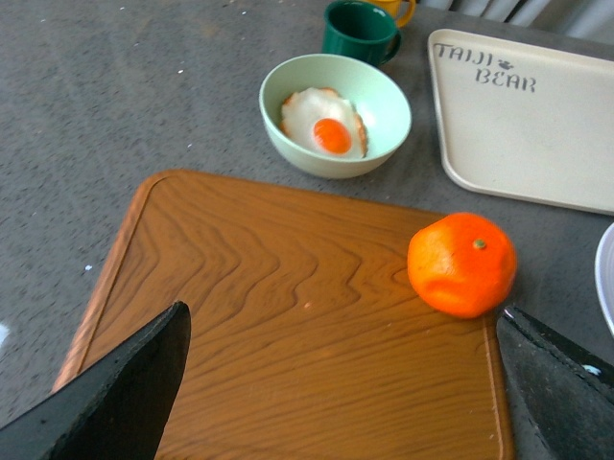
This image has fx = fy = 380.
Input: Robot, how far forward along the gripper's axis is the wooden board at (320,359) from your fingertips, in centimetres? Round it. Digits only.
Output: 10
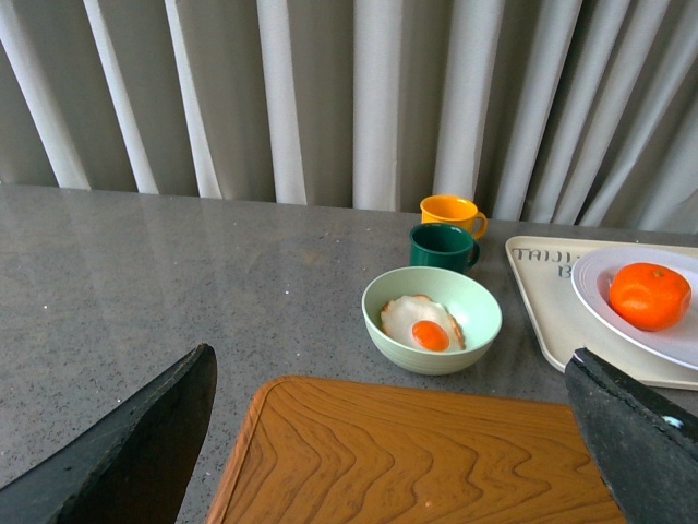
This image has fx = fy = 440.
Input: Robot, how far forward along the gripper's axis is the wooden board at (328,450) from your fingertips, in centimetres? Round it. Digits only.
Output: 14
